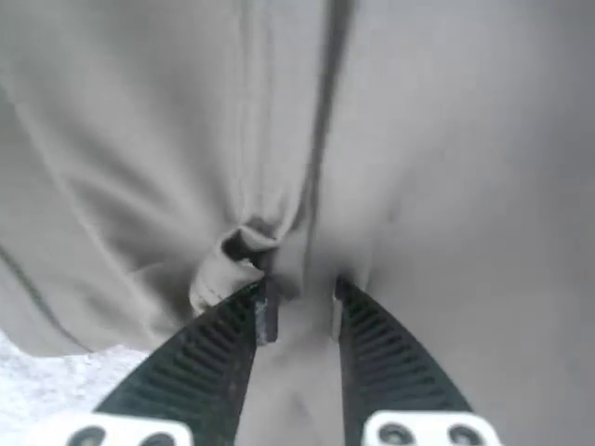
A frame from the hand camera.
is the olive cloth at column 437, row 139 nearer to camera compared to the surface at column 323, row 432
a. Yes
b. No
a
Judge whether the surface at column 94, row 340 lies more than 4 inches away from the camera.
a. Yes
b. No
a
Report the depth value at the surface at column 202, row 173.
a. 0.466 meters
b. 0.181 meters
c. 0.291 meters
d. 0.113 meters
d
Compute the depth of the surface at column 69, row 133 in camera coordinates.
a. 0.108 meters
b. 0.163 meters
a
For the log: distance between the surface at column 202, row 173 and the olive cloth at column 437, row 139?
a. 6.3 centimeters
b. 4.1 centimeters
a
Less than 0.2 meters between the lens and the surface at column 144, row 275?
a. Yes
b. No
a
